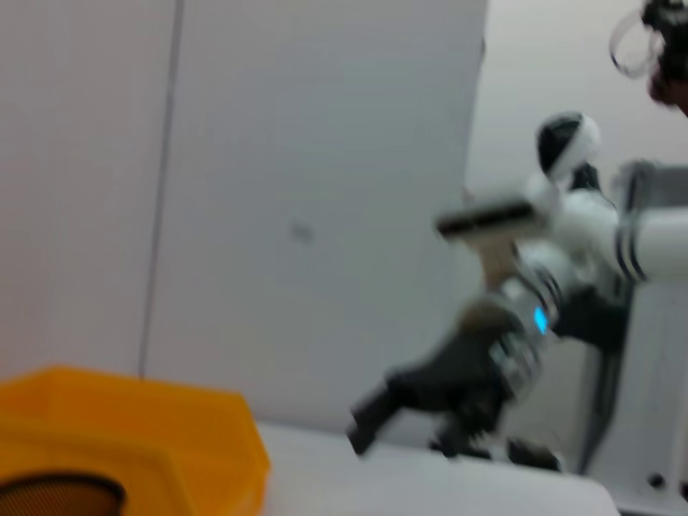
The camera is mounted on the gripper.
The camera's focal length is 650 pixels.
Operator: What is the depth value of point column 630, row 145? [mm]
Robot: around 2251 mm
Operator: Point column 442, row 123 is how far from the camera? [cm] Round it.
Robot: around 83 cm
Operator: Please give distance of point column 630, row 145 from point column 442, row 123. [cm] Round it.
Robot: around 168 cm
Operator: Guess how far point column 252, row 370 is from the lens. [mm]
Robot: around 873 mm
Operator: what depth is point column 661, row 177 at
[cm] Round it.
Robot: around 187 cm
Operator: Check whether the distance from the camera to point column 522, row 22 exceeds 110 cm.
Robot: yes
